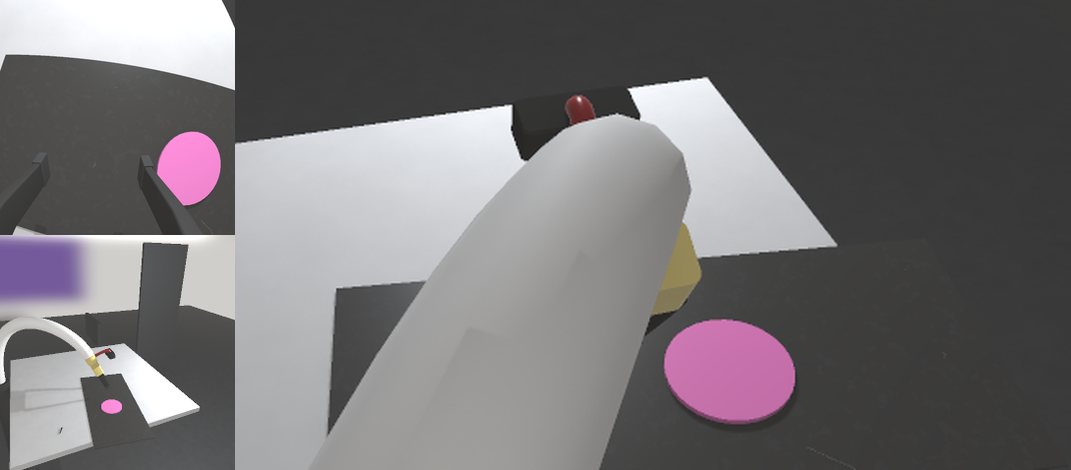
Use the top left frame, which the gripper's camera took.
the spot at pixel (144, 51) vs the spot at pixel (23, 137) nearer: spot at pixel (23, 137)
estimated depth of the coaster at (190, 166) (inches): 7.7
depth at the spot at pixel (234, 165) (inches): 8.1
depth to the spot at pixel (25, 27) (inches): 8.5
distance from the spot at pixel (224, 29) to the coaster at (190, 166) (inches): 10.1
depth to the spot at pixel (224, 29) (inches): 9.8
